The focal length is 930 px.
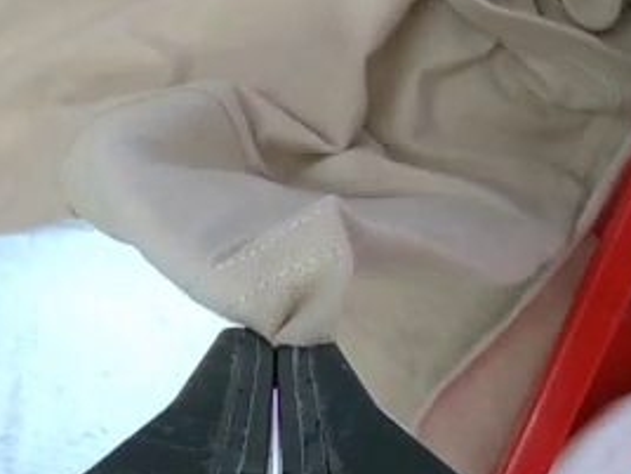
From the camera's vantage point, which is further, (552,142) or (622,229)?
(552,142)

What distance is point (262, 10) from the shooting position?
1.195 feet

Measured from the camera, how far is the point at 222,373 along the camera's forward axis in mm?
116

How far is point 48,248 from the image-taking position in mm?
394

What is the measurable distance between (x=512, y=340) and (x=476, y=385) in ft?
0.074

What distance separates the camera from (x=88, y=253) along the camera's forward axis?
1.287 ft

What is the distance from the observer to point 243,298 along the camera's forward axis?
142 millimetres

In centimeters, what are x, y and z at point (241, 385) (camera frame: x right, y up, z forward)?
(-0.9, -1.8, 11.2)

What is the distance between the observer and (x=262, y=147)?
339mm

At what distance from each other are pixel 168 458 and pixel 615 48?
269 mm

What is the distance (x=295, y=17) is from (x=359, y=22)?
0.032 m

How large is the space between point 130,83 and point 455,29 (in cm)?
13.1

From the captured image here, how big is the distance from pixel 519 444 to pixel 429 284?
3.15 inches

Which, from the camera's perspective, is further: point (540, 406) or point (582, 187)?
point (582, 187)

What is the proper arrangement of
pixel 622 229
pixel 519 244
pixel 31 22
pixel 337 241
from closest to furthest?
pixel 337 241
pixel 622 229
pixel 519 244
pixel 31 22

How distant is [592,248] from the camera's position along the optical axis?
33.1 centimetres

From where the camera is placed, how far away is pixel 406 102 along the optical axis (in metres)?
0.354

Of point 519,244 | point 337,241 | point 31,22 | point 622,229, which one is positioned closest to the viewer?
point 337,241

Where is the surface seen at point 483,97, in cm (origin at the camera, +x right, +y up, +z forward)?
(6.3, 5.3, 35.1)

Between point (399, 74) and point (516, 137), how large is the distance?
5.0 centimetres

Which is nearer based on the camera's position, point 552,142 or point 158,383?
point 552,142

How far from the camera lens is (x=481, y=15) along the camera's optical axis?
12.28 inches

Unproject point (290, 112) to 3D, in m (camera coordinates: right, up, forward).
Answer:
(-0.010, 0.047, 0.350)
